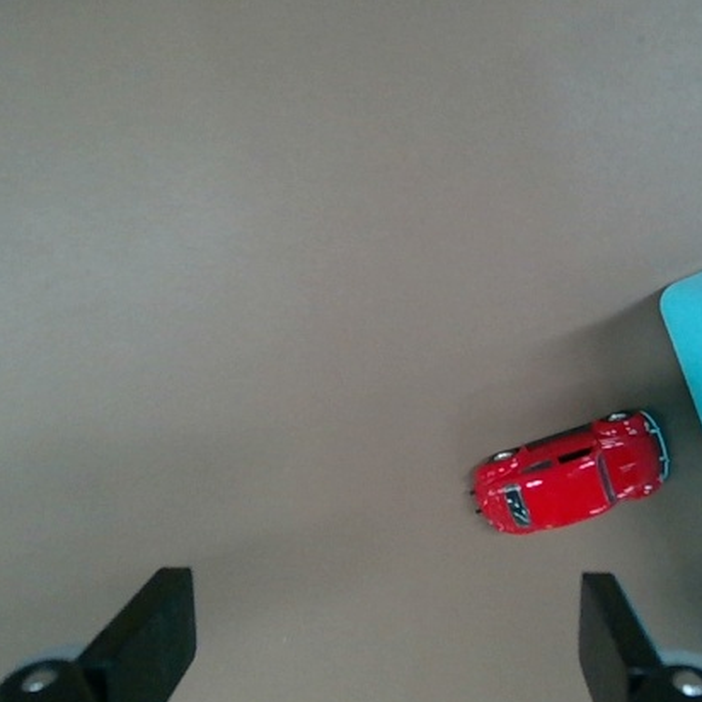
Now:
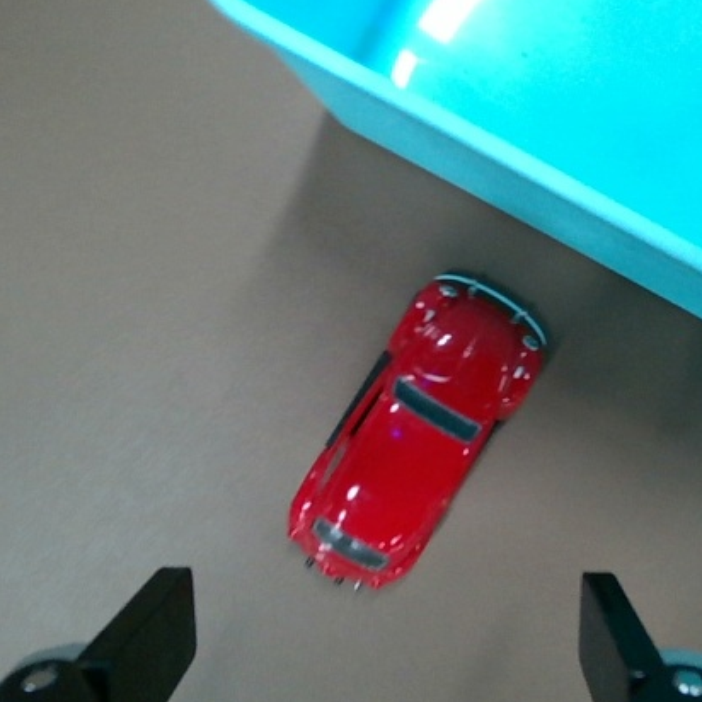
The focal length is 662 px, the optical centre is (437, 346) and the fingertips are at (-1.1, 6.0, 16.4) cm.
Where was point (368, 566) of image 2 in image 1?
[516, 521]
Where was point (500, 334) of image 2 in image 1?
[653, 462]
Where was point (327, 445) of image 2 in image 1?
[531, 446]
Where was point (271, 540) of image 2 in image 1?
[461, 467]
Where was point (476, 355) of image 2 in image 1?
[638, 463]
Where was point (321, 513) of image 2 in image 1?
[508, 479]
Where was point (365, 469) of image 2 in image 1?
[549, 477]
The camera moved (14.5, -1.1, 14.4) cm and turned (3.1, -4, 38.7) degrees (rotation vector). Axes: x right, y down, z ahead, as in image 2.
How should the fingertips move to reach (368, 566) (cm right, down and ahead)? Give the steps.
Same point in image 1: (516, 521)
Lens distortion: small
Without the rotation = (516, 521) rotated by (-3.1, 4, -38.7) degrees = (668, 454)
Disparity in x = 668 − 368 = 300 px
Pixels from centre = 668 − 437 = 231 px
Depth = (focal length × move right − pixels from centre × move ahead) / disparity = (662 × 14.5 − 231 × 14.4) / 300 = (9599 − 3326.4) / 300 = 6272.6 / 300 = 20.9 cm
Right of the camera = (x − centre x) × depth / focal length = (368 − 437) × 20.9 / 662 = -2.2 cm
Down from the camera = (y − centre y) × depth / focal length = (566 − 346) × 20.9 / 662 = 6.9 cm
Offset = (right, down, depth) − fingertips = (-2.2, 6.9, 20.9) − (-1.1, 6.0, 16.4) = (-1.1, 0.9, 4.5) cm
Between the fingers? no
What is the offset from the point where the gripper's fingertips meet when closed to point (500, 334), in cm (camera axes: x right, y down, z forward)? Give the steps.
Same point in image 1: (653, 462)
Lens distortion: small
Without the rotation = (653, 462) rotated by (-3.1, 4, -38.7) degrees = (741, 318)
Disparity in x = 741 − 500 = 241 px
Pixels from centre = 741 − 437 = 304 px
Depth = (focal length × move right − pixels from centre × move ahead) / disparity = (662 × 14.5 − 304 × 14.4) / 241 = (9599 − 4377.6) / 241 = 5221.4 / 241 = 21.7 cm
Right of the camera = (x − centre x) × depth / focal length = (500 − 437) × 21.7 / 662 = 2.1 cm
Down from the camera = (y − centre y) × depth / focal length = (334 − 346) × 21.7 / 662 = -0.4 cm
Offset = (right, down, depth) − fingertips = (2.1, -0.4, 21.7) − (-1.1, 6.0, 16.4) = (3.2, -6.4, 5.3) cm
Between the fingers? no
